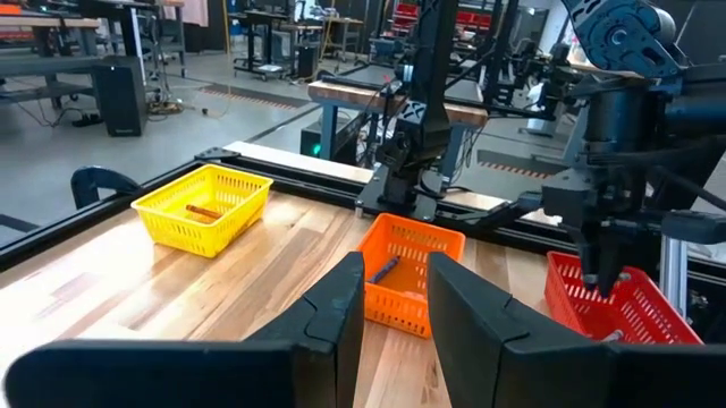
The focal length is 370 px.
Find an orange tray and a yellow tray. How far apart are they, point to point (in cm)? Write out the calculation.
Orange tray: pixel (402, 237), depth ≈ 48.8 cm
Yellow tray: pixel (228, 192), depth ≈ 56.0 cm
Offset in the image plane ≈ 26.5 cm
Depth offset = 56.0 − 48.8 = 7.2 cm
Distance = √(offset in the image plane² + depth offset²) = √(26.5² + 7.2²) = 27.5 cm
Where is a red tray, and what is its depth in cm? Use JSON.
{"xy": [636, 312], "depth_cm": 41.4}
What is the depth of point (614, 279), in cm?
36.9
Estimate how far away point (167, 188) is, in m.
0.486
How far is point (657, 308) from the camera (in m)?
0.389
